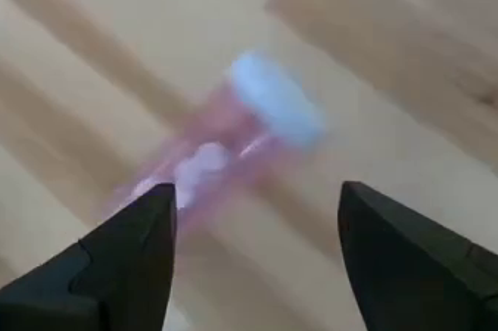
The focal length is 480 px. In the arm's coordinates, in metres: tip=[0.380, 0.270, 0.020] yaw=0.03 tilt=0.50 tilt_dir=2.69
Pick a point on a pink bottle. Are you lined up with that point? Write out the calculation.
Pink bottle: at (230, 141)
Where the gripper would land: (290, 180)
Error right in the picture ≈ -0.018 m
Error up in the picture ≈ 0.010 m
Picture right, in the arm's axes = (cos(yaw), sin(yaw)) = (cos(0.03), sin(0.03)) = (1.000, 0.030)
Picture up, in the arm's axes = (-sin(yaw), cos(yaw)) = (-0.030, 1.000)
Move = error right × picture right + error up × picture up = -0.018 × (1.000, 0.030) + 0.010 × (-0.030, 1.000) = (-0.018, 0.009) m
Target = tip + move = (0.380, 0.270) + (-0.018, 0.009) = (0.362, 0.279) m
Length of the move = √((-0.018)² + 0.009²) = 0.02012 m
Lined up (within 0.02 m)? 0.02012 ≥ 0.02, so no
